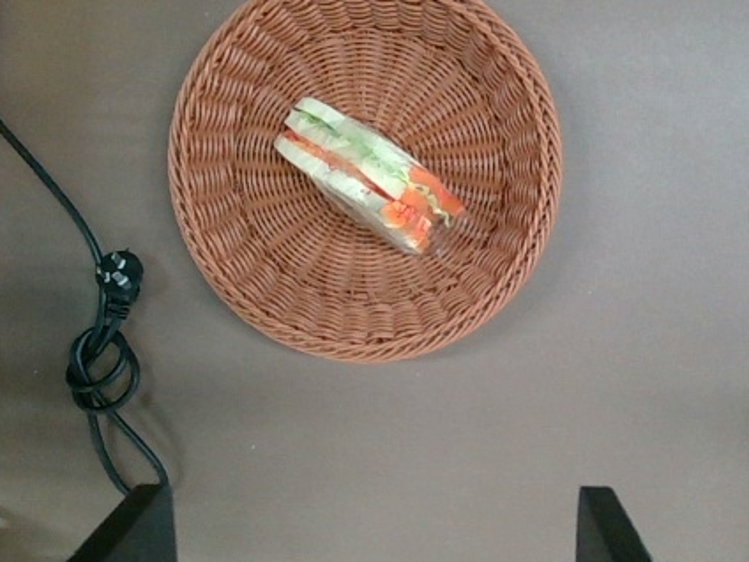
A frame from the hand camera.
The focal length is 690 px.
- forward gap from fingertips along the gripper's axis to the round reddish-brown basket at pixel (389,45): 406 mm
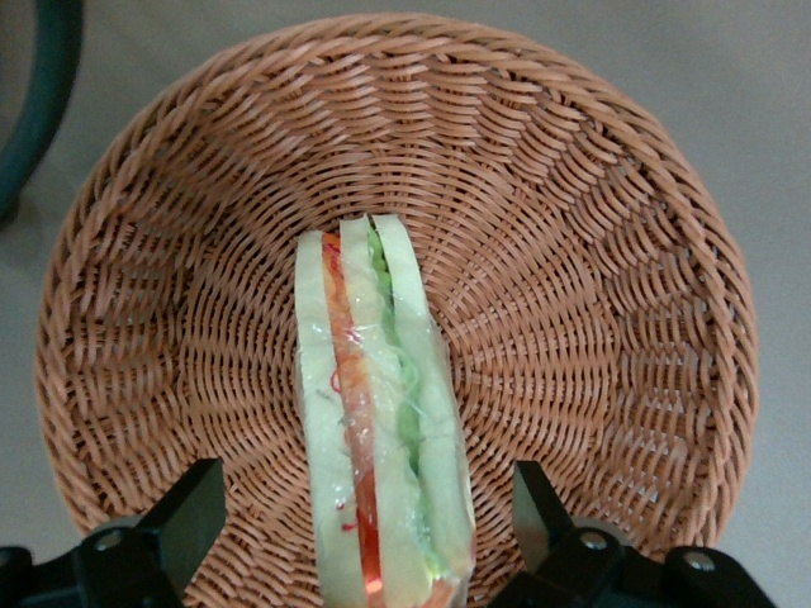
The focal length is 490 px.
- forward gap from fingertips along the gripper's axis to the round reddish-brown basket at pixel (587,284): 77 mm
